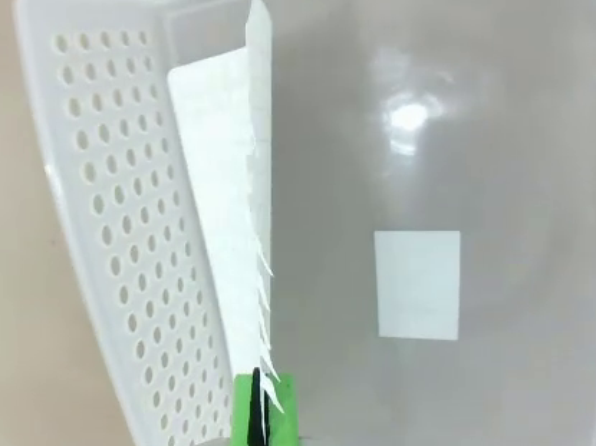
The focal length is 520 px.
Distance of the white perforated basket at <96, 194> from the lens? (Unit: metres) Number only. 0.179
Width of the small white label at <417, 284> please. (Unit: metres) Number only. 0.036
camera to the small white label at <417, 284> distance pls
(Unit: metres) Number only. 0.215
